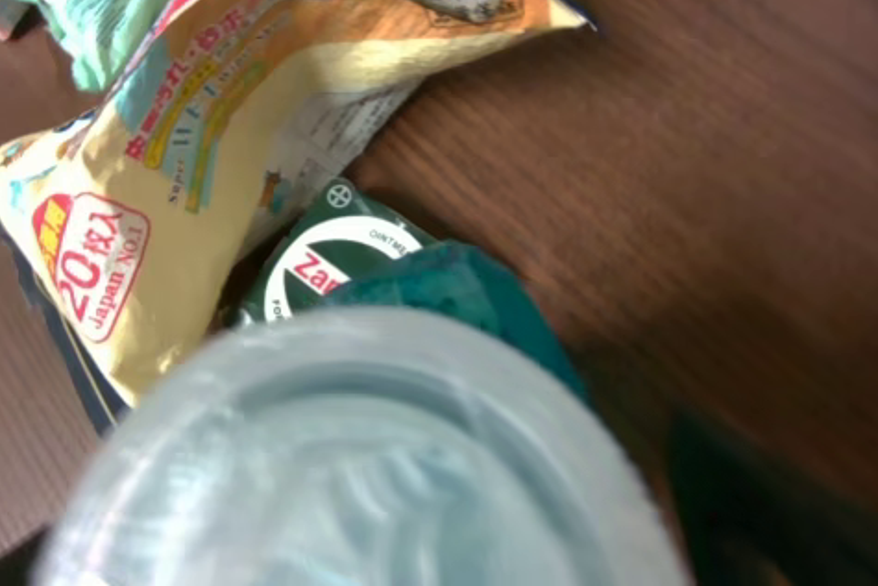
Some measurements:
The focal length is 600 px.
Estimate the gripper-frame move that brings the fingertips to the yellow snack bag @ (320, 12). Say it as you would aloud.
Left: one inch, then up: two inches, then forward: four inches
